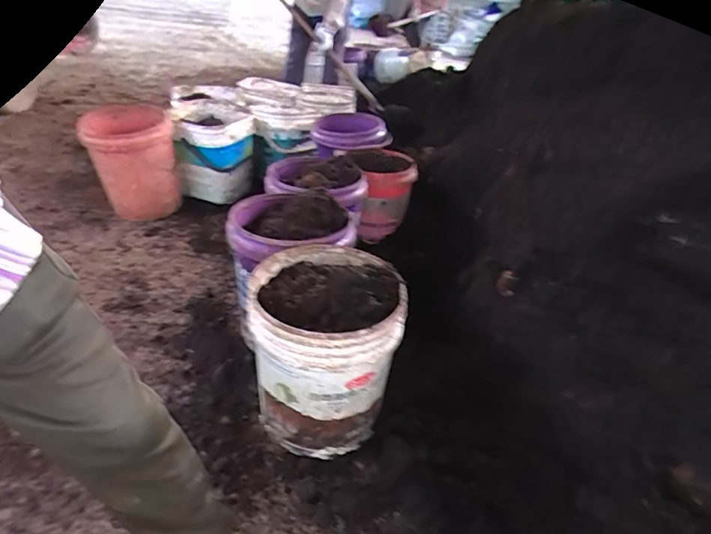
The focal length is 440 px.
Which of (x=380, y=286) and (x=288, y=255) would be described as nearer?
(x=380, y=286)

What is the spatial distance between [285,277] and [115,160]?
1.04 m

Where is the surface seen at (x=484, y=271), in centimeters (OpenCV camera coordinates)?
(34.4, 1.3, 118.3)

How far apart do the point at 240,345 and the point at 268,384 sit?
1.091 feet

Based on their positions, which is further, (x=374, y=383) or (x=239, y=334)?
(x=239, y=334)

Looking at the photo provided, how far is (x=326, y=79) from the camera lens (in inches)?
102.01

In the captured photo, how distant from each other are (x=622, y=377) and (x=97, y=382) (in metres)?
0.93

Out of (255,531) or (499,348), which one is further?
(499,348)

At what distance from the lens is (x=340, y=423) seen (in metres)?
0.89

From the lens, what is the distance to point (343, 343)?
0.76m

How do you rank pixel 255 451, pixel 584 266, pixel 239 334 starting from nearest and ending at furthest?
1. pixel 255 451
2. pixel 584 266
3. pixel 239 334

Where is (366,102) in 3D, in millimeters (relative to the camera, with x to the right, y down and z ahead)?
(59, -872, 2348)

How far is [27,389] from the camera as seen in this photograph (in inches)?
16.78

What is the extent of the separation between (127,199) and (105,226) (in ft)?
0.41

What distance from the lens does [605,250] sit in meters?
1.08

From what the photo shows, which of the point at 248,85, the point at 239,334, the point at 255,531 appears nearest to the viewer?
the point at 255,531

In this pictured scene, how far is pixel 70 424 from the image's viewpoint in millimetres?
446

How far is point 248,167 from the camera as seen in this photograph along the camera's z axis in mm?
1811

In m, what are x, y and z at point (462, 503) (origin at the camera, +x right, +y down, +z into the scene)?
(0.211, 0.467, 0.874)

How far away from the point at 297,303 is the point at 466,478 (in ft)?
1.64

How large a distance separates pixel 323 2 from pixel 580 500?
2281 millimetres

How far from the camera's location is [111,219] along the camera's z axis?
1.66 meters

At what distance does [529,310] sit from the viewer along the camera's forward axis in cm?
106.4
